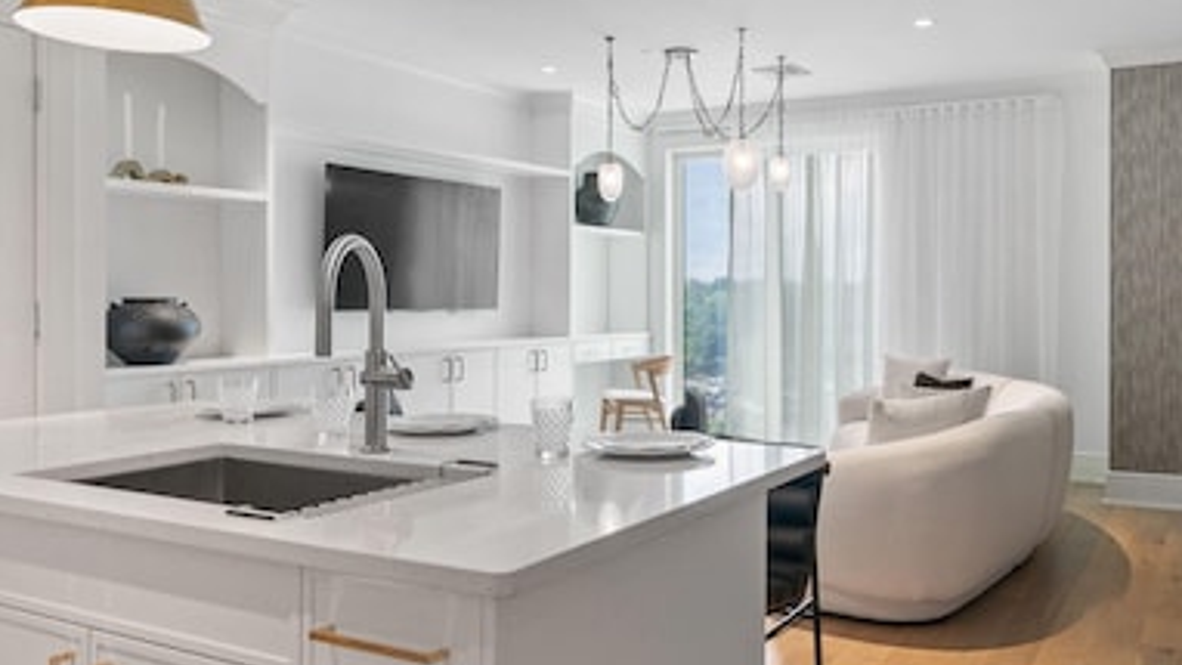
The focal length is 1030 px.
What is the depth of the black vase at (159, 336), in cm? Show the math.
Endpoints: (106, 327), (202, 327)
Physical size ≈ 39.2 cm
Size in pixels = 202 - 106 = 96 px
Distance from the camera = focal length × physical size / size in pixels = 1030 × 39.2 / 96 = 420.6 cm
